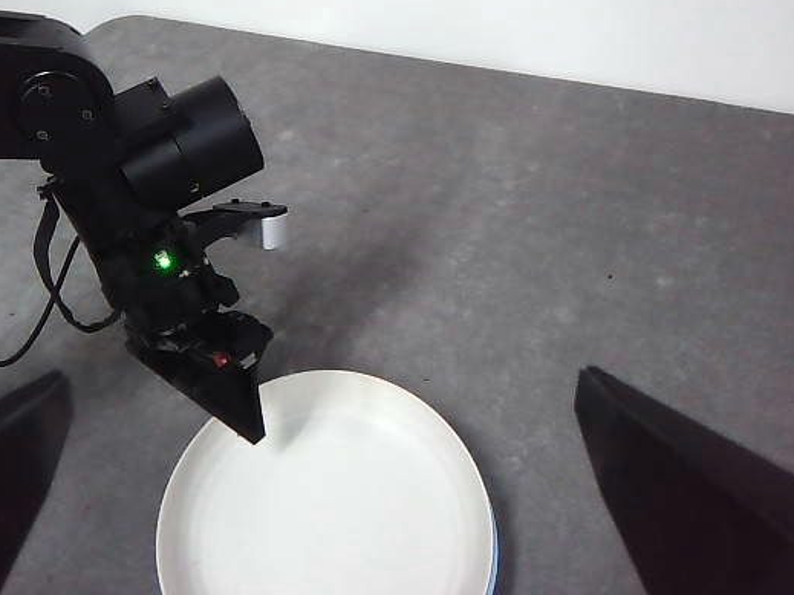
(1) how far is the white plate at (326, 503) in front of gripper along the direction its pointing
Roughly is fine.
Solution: 0.25 m
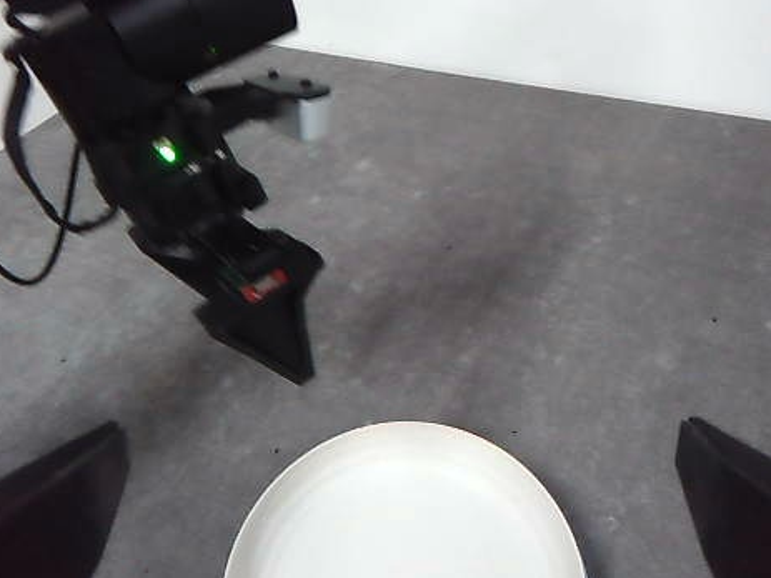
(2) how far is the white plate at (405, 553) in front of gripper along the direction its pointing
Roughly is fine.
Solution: 0.26 m
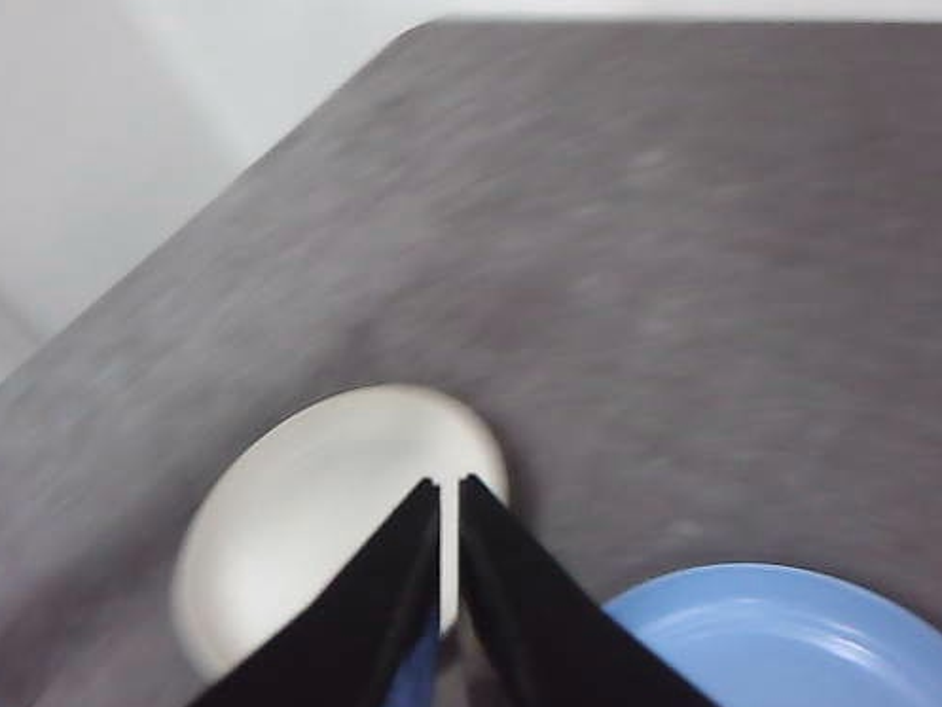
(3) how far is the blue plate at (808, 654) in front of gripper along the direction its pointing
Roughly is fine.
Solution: 0.18 m
